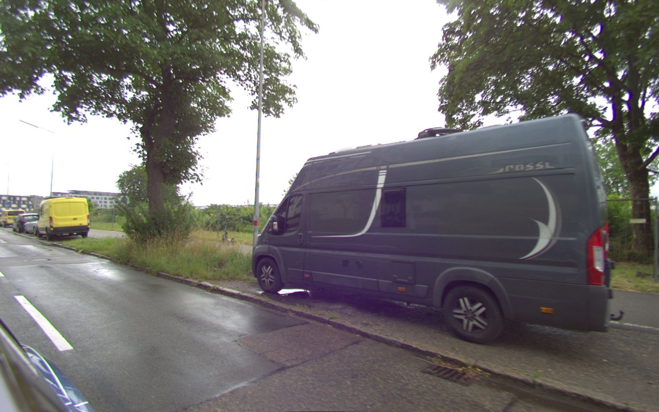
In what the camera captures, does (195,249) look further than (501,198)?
Yes

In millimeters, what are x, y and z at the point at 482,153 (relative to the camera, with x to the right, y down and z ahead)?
(1975, -621, 4279)

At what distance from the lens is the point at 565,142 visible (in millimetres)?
3730

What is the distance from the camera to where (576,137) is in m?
3.65

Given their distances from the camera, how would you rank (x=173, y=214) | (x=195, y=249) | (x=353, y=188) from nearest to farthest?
(x=353, y=188) < (x=195, y=249) < (x=173, y=214)

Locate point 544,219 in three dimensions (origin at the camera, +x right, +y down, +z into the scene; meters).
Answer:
(2.48, 0.16, 3.87)

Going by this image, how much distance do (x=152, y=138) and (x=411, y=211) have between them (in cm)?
1152

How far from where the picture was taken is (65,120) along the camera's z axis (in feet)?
41.2

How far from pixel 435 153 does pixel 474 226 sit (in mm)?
1092

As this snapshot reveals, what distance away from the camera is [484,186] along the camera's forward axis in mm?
4263

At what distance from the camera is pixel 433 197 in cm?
461

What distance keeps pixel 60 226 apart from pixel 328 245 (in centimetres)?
2136

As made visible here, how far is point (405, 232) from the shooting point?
4830mm

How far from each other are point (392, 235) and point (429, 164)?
3.63 ft

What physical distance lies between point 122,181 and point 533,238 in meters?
74.8

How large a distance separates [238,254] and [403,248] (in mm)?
6479

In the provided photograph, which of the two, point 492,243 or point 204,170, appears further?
point 204,170

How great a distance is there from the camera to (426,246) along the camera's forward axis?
4636 mm

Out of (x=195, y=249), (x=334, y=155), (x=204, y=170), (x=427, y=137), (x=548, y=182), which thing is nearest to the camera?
(x=548, y=182)

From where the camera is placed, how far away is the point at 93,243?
15.0m

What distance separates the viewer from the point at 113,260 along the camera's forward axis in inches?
441

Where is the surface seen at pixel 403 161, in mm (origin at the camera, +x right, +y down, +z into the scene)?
(1149, -613, 4944)
